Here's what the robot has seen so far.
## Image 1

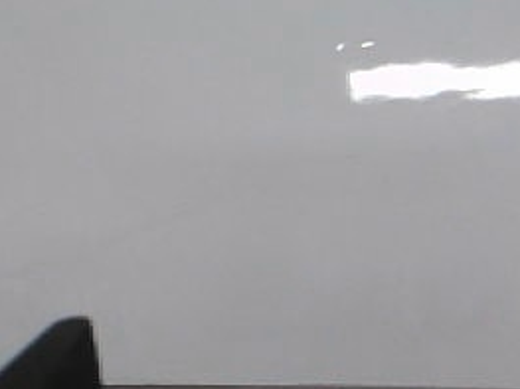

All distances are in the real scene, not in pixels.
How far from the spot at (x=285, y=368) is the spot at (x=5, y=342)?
4.3 inches.
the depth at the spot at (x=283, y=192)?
14.5 inches.
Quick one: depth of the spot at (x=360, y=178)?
14.2 inches.
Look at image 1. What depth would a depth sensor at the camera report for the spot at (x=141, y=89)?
14.8 inches.
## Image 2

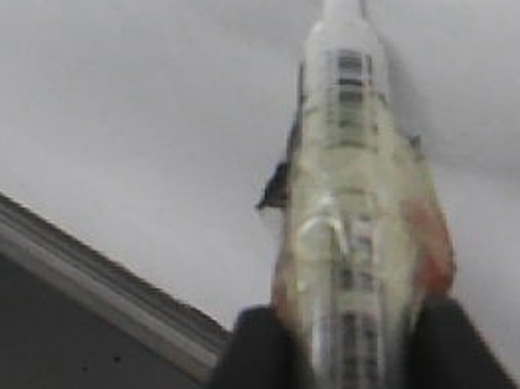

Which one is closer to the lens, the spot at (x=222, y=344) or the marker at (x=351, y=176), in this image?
The marker at (x=351, y=176).
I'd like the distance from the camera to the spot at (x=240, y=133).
8.0 inches.
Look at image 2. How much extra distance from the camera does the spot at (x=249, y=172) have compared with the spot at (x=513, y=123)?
1.7 inches.
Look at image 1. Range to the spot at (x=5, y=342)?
15.6 inches.
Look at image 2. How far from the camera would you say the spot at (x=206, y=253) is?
9.1 inches.
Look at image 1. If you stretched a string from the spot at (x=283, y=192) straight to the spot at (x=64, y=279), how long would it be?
3.6 inches.
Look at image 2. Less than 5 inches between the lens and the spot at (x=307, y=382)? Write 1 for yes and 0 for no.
1
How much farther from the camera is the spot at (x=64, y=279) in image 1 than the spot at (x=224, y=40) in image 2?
7.8 inches.
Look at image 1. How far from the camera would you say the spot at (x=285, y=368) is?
14.7 inches.
